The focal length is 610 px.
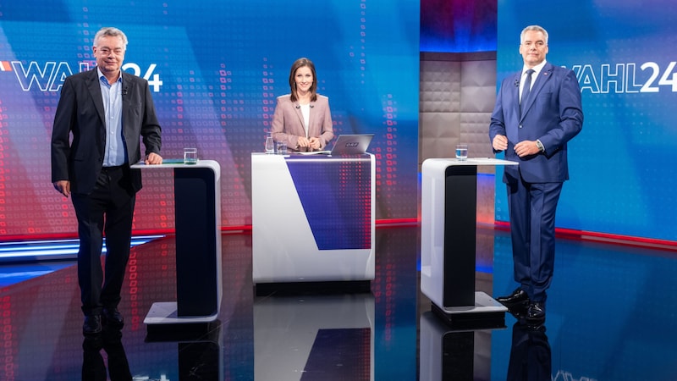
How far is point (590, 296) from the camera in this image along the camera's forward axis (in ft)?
14.0

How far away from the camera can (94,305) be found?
11.3ft

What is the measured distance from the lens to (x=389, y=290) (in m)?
4.43

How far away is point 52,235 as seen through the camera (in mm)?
6148

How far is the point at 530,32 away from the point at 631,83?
272 centimetres

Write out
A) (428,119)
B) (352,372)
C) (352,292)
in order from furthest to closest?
(428,119) → (352,292) → (352,372)

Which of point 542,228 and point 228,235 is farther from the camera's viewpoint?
point 228,235

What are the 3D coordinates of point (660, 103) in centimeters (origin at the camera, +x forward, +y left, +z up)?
(576, -304, 82)

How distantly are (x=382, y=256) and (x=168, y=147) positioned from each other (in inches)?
99.9

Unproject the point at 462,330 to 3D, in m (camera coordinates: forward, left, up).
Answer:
(3.52, -0.72, -0.81)

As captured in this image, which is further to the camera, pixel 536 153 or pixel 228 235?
pixel 228 235

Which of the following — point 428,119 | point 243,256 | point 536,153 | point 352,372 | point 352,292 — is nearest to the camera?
point 352,372

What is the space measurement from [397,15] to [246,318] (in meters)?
4.26

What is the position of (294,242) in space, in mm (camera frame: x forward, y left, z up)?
(4242, 309, -362)

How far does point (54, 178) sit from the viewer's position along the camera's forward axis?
10.9 ft

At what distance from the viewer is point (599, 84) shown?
6.12 m

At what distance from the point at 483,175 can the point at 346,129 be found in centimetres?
199

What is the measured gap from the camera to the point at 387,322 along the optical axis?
3.72 metres

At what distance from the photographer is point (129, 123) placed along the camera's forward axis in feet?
11.4

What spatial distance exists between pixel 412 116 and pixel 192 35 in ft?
8.38

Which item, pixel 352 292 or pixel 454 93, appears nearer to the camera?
pixel 352 292

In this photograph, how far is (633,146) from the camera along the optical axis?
5980 mm

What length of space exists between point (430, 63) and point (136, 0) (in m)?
3.42
